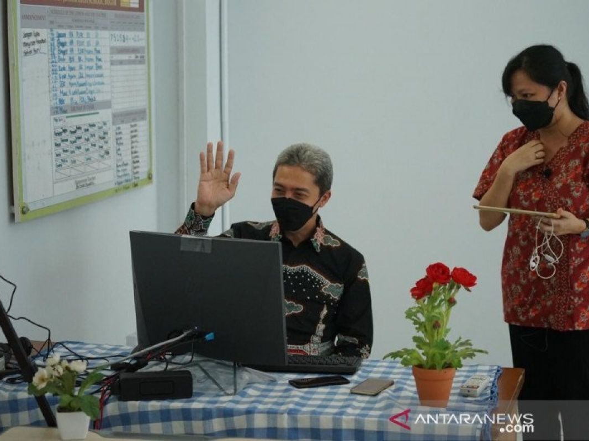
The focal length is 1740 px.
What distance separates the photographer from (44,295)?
570cm

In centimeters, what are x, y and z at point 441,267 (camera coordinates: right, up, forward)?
(34, -11, 408)

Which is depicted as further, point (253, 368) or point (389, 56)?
point (389, 56)

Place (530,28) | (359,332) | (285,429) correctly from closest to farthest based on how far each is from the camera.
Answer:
(285,429) → (359,332) → (530,28)

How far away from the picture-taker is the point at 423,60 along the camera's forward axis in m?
8.09

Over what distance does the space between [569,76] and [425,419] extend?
1666 mm

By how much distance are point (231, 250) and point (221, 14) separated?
4275 millimetres

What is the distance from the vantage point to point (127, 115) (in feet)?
22.0

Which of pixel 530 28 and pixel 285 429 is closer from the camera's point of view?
pixel 285 429

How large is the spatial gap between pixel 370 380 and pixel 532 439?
0.92 metres

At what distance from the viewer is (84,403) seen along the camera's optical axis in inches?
147

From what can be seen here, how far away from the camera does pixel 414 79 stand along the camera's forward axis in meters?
8.14

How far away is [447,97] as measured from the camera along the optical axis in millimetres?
8091

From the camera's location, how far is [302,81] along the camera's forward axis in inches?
330

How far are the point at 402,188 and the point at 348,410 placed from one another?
440 centimetres

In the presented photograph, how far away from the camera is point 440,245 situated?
8.28 meters

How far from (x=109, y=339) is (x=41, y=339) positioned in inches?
41.7

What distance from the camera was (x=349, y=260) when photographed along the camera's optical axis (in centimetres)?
530

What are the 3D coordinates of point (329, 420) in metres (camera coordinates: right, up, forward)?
(0.08, -0.45, 3.90)

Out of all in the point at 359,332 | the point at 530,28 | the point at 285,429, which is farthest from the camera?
the point at 530,28

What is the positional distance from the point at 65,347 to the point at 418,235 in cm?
354

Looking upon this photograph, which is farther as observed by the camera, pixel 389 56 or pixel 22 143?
pixel 389 56

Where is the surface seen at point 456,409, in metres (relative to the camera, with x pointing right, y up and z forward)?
(0.37, -0.43, 3.99)
